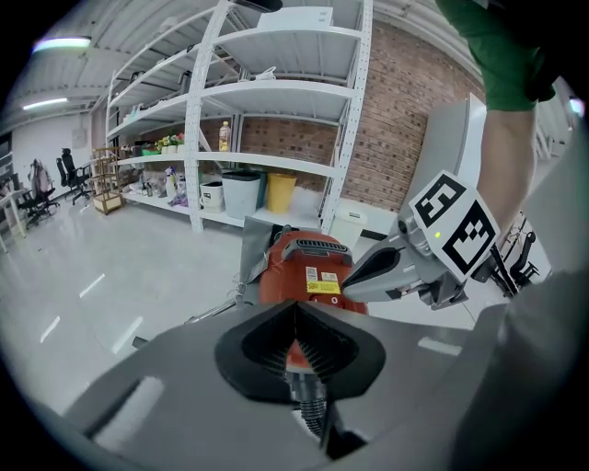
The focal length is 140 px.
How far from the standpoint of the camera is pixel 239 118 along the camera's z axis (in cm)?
105.0

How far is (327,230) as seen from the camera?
820mm

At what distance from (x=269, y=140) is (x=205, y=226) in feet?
3.31

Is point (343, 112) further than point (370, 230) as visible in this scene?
No

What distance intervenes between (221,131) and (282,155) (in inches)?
25.57

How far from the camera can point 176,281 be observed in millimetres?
602

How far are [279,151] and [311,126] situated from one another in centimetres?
38.3

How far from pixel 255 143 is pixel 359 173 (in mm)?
1065

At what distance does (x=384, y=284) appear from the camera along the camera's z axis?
5.34 inches

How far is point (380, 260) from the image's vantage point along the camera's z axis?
178 millimetres

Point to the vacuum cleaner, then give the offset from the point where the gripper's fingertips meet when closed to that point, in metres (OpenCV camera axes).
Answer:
[308,273], offset (0.020, 0.020, 0.138)

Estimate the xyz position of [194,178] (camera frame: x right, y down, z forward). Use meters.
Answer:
(-0.684, -0.380, 0.808)

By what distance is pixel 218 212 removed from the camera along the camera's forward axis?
3.039 ft

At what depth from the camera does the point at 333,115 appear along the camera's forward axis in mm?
838

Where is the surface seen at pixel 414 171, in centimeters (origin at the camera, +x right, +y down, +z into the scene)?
(122.1, -62.6, 106.3)

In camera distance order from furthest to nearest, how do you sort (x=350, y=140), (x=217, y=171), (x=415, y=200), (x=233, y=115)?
(x=217, y=171), (x=233, y=115), (x=350, y=140), (x=415, y=200)

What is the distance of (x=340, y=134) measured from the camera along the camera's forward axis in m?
0.99

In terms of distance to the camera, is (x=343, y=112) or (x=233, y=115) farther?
(x=233, y=115)
